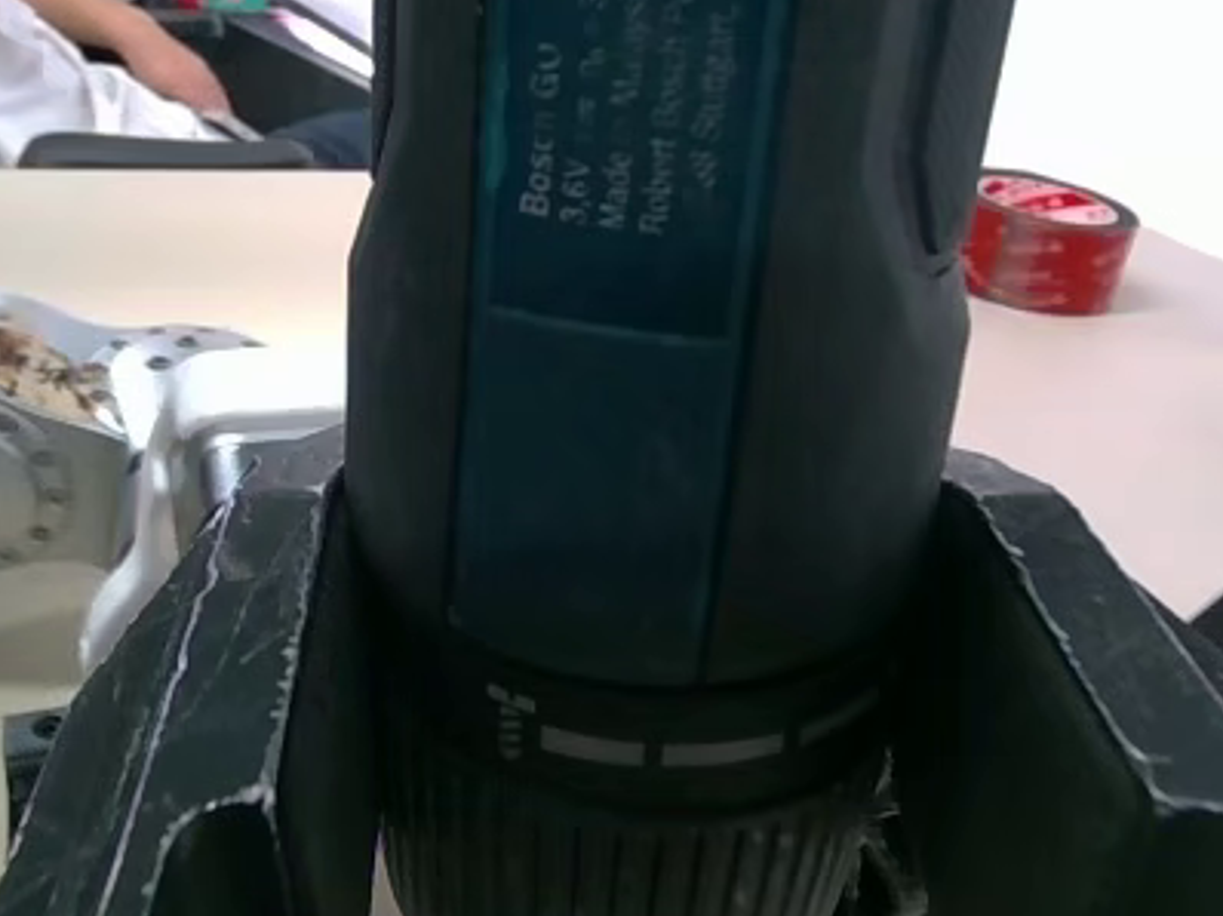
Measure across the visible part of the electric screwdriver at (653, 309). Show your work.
Actual span ~ 3.5 cm
Opposite edges: (350, 294), (967, 326)
Span in pixels = sqrt((967 - 350)**2 + (326 - 294)**2) = 618 px
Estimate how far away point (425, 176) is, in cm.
6.4
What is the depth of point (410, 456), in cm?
6.8
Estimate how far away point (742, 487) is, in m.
0.063
